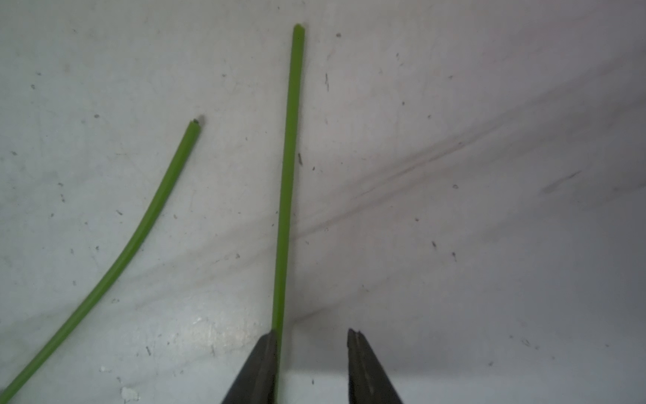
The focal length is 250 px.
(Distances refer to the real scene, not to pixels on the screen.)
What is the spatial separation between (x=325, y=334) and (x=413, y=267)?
47mm

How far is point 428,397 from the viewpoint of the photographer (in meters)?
0.112

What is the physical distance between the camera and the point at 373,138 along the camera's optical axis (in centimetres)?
10.7

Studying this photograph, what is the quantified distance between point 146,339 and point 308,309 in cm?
7.5

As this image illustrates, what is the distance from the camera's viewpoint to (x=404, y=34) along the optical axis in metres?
0.105

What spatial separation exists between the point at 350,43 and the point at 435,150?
0.179 feet

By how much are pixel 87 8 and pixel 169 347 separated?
143mm

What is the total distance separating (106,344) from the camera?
0.110 metres

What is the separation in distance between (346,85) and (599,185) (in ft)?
0.362

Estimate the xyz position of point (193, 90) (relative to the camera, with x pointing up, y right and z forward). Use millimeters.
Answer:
(45, -56, 105)

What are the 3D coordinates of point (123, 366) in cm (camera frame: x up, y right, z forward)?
(-7.1, -9.3, 11.0)

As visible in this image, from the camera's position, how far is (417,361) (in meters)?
0.111

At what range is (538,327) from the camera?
110mm

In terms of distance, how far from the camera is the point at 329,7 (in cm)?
10.4

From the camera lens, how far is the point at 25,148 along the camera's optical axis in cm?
10.6

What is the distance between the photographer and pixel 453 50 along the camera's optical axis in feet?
0.345

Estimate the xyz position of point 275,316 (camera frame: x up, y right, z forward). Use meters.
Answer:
(-0.047, -0.022, 0.110)

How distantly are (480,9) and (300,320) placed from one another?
14.1cm
